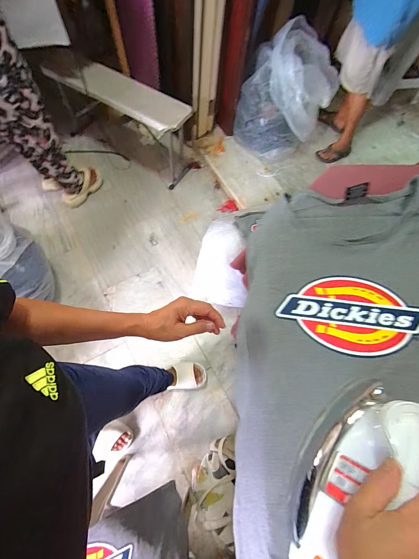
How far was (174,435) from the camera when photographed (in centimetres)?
105.5

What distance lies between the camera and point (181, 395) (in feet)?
3.684

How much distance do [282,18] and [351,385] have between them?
2.093m

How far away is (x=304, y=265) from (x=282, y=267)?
0.129 ft

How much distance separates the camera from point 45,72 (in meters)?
1.345

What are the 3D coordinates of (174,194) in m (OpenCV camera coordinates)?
(-0.217, -0.522, 1.576)

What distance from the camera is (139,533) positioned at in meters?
0.585

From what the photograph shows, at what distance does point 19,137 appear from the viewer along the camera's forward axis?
110.7cm

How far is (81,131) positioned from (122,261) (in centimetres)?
99.4

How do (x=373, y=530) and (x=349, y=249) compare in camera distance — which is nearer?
(x=373, y=530)

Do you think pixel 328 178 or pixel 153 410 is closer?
pixel 328 178

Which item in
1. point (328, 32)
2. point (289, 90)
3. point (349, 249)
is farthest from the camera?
point (328, 32)

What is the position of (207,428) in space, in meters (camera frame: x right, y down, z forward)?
(-0.010, 0.635, 1.057)

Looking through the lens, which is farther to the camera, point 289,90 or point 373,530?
point 289,90

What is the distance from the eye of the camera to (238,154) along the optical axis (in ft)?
5.314

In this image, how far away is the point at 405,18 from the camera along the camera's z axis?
1207 millimetres

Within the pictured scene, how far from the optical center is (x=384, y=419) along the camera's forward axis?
0.887ft

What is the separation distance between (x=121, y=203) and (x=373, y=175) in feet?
4.276

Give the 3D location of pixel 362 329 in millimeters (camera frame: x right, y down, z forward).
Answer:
(246, 82, 415)

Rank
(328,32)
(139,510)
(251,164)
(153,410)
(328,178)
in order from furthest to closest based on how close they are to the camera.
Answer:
(328,32), (251,164), (153,410), (139,510), (328,178)

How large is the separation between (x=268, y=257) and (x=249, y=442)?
0.320m

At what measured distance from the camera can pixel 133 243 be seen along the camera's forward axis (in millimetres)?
1410

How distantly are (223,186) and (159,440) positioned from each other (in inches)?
54.22
